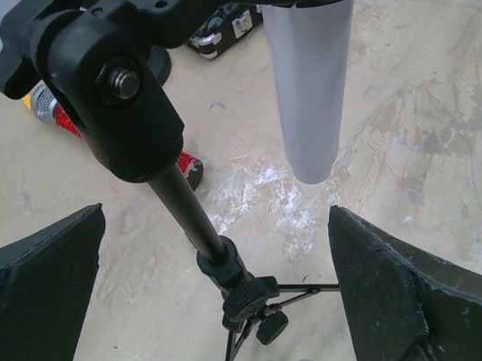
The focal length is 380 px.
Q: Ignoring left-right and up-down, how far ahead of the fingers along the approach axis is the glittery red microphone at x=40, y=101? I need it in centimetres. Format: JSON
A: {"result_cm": 24.7}
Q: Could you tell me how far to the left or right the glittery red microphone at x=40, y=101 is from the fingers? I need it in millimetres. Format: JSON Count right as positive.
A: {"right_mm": -210}
